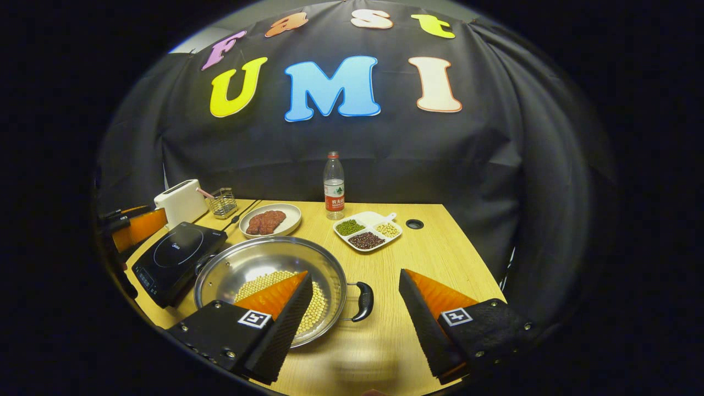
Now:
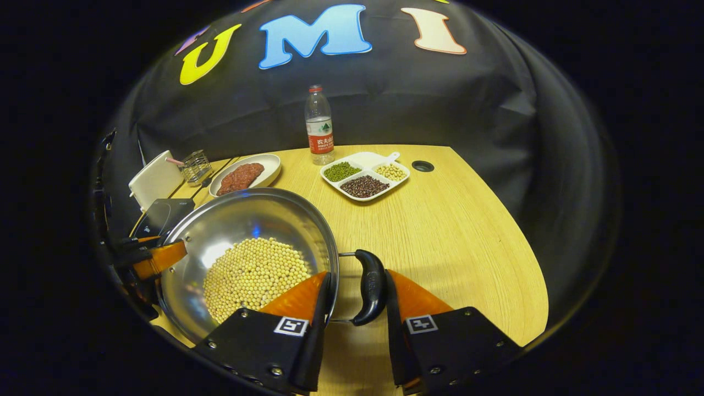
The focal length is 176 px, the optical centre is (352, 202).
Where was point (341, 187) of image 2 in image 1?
[348, 240]
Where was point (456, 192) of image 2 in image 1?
[438, 245]
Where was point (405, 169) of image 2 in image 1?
[398, 227]
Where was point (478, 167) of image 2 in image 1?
[464, 221]
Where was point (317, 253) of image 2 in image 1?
[331, 285]
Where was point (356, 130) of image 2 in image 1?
[363, 190]
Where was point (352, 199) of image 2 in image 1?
[356, 250]
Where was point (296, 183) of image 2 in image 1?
[313, 233]
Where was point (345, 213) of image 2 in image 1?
[350, 259]
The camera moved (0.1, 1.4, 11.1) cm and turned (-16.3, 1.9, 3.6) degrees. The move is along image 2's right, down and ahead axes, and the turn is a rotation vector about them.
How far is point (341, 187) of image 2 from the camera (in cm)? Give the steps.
Same point in image 1: (348, 240)
Lens distortion: small
Without the rotation = (348, 240) rotated by (16.3, -1.9, -3.6) degrees = (343, 190)
Shift in y = 190 - 187 = 3 px, too small to triangulate
Estimated depth ≈ 32.4 cm
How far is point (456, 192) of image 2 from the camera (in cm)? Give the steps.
Same point in image 1: (438, 245)
Lens distortion: too large to triangulate
Estimated depth ≈ 30.0 cm
